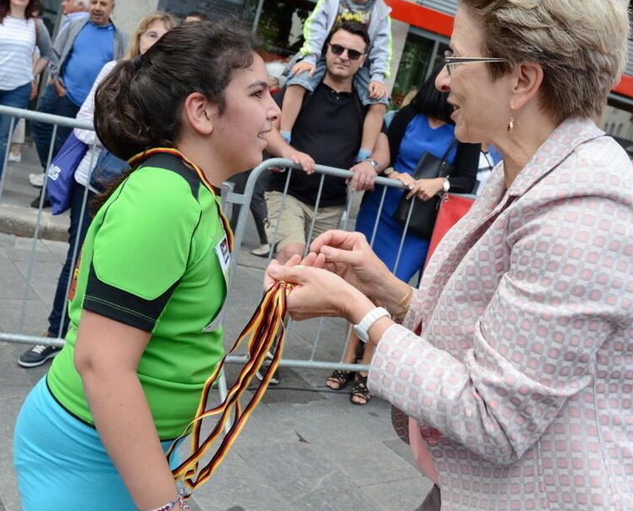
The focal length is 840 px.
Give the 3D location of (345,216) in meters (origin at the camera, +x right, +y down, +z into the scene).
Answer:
(0.18, -0.24, 5.15)

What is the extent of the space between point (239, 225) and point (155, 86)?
2.73m

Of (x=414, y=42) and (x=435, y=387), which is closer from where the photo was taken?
(x=435, y=387)

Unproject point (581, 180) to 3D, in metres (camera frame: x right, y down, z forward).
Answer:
(0.45, -0.13, 1.46)

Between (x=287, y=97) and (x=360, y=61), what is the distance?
1.67 ft

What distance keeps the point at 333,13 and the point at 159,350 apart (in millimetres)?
4447

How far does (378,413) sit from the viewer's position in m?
5.02

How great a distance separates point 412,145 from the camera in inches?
208

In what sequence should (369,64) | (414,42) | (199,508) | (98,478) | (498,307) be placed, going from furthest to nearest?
(414,42)
(369,64)
(199,508)
(98,478)
(498,307)

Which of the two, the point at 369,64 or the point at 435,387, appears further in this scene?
the point at 369,64

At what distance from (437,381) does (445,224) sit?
3.68m

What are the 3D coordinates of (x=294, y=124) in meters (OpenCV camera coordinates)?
(-0.14, -0.82, 5.24)

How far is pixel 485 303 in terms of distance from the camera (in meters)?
1.60

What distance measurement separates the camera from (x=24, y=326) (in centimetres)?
508

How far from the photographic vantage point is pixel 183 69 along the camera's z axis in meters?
1.78

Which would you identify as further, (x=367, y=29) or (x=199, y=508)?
(x=367, y=29)

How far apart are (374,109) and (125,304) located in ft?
13.0

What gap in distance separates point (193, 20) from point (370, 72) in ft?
11.8

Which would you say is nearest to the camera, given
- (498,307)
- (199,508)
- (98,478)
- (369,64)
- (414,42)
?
(498,307)

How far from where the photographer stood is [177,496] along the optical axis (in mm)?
1597

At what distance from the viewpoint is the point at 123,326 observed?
4.97 ft

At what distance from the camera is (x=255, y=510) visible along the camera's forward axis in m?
3.54

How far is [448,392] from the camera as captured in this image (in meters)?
1.47
